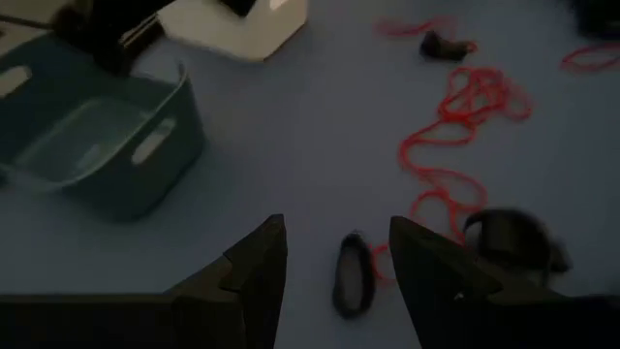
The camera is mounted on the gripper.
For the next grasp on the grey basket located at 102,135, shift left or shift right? left
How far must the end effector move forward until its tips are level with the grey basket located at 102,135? 229 millimeters
